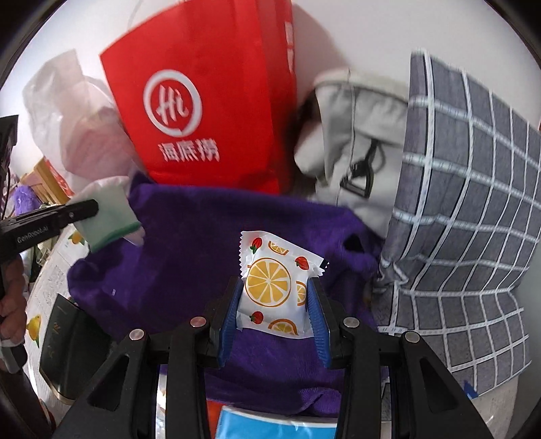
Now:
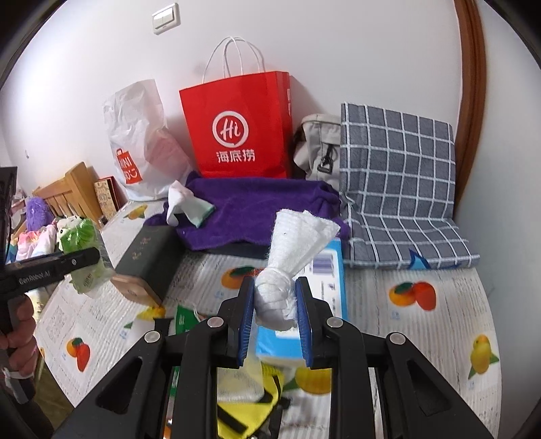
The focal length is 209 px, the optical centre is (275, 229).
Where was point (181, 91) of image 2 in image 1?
[102, 54]
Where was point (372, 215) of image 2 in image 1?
[427, 294]
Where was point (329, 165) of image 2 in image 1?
[365, 181]
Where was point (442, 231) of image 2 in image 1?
[508, 322]
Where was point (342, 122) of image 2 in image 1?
[416, 97]
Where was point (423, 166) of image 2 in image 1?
[519, 215]
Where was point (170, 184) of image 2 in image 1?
hidden
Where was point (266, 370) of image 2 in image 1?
out of view
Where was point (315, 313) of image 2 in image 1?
on the gripper
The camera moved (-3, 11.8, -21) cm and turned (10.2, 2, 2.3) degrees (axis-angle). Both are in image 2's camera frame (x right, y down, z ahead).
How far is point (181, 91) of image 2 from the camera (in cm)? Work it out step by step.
Match in image 1: (102, 54)
Lens distortion: too large to triangulate
Estimated depth ≈ 36.1 cm
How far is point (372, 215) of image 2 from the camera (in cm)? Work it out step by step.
Match in image 1: (427, 294)
Lens distortion: too large to triangulate
Estimated depth ≈ 36.9 cm
